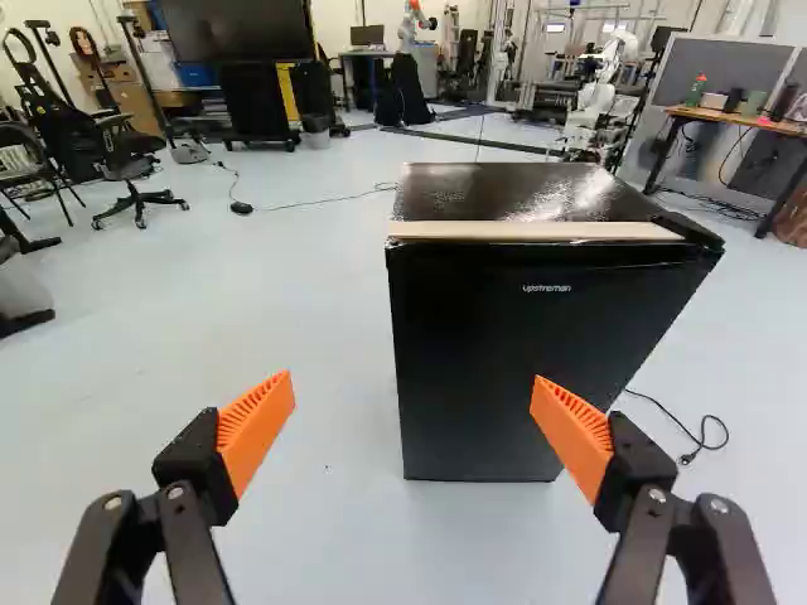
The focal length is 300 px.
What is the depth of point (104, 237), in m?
2.12
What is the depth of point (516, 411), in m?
0.67
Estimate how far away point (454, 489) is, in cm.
89.4
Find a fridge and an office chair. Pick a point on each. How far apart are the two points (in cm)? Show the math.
Fridge: at (516, 353), depth ≈ 54.4 cm
Office chair: at (133, 170), depth ≈ 195.7 cm
Difference in the image plane ≈ 233.3 cm
Depth difference = 195.7 − 54.4 = 141.3 cm
Straight-line distance = √(difference in the image plane² + depth difference²) = √(233.3² + 141.3²) = 272.8 cm
